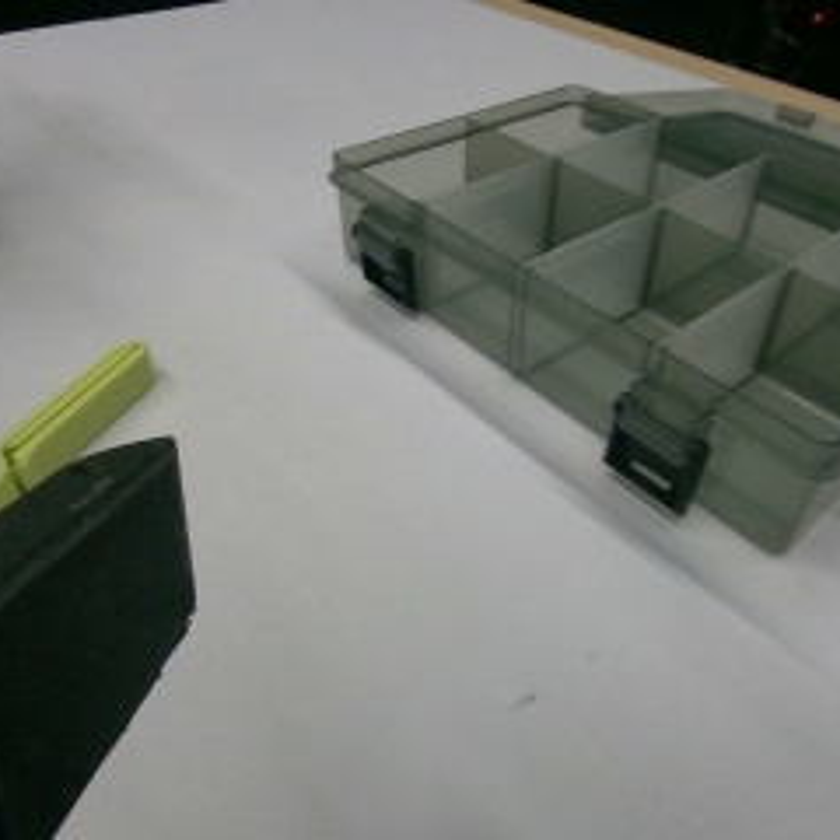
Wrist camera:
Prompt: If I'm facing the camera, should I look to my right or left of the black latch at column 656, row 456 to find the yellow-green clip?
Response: right

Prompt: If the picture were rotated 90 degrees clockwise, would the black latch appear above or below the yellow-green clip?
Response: below

